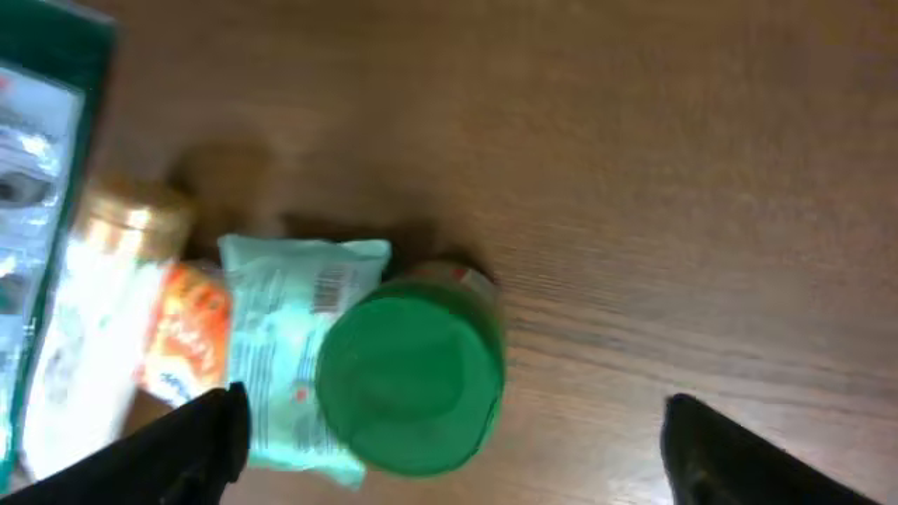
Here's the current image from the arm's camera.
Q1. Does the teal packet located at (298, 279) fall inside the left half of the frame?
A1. Yes

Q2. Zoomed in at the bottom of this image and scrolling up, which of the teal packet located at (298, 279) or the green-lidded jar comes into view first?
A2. The green-lidded jar

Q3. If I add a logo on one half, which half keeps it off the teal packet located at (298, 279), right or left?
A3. Right

